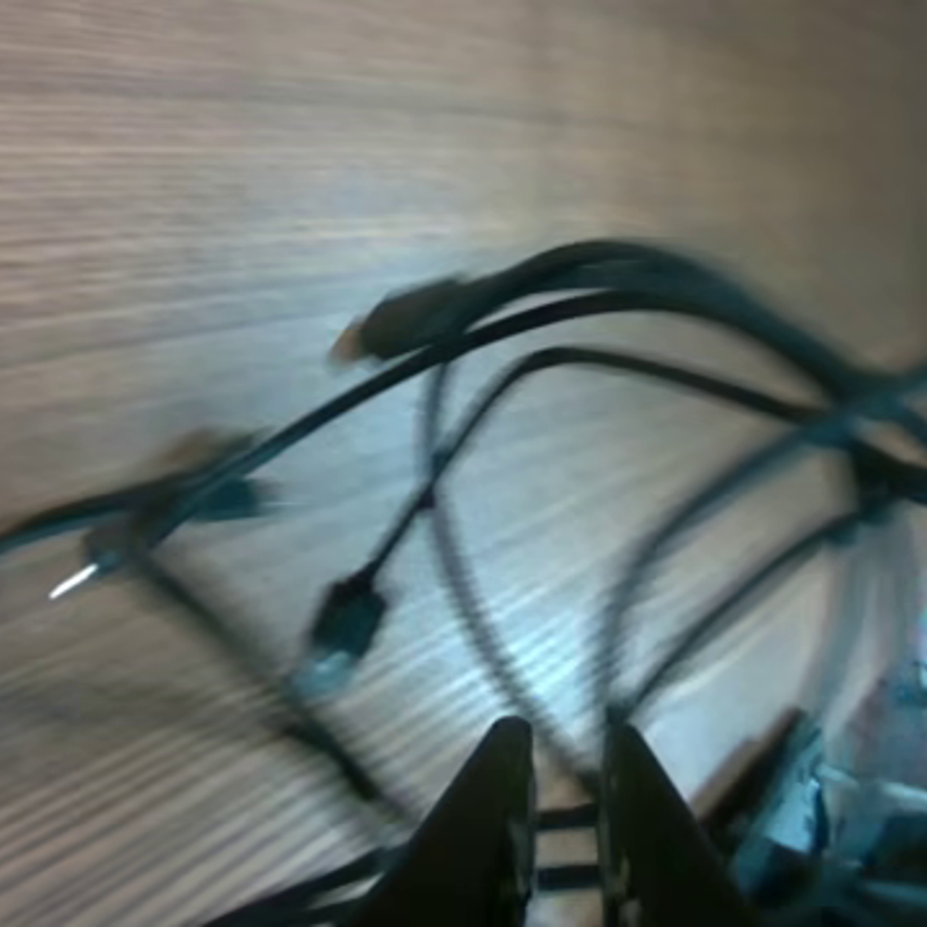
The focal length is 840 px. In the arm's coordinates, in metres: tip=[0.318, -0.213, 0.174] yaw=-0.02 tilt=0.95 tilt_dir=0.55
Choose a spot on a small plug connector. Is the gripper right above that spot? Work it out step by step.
Small plug connector: pixel (354, 603)
Going straight down, the gripper lands at: (24, 585)
Offset right in the image ~ 0.104 m
Offset up in the image ~ -0.017 m
Image right, in the arm's axes = (cos(yaw), sin(yaw)) = (cos(-0.02), sin(-0.02)) = (1.000, -0.020)
Image up, in the arm's axes = (-sin(yaw), cos(yaw)) = (0.020, 1.000)
Move = offset right * image right + offset up * image up = 0.104 * (1.000, -0.020) + (-0.017) * (0.020, 1.000) = (0.104, -0.019) m
New position = tip + move = (0.318, -0.213) + (0.104, -0.019) = (0.422, -0.232) m
Length of the move = sqrt(0.104**2 + (-0.019)**2) = 0.106 m
Lined up (within 0.02 m)? 0.106 >= 0.02, so no
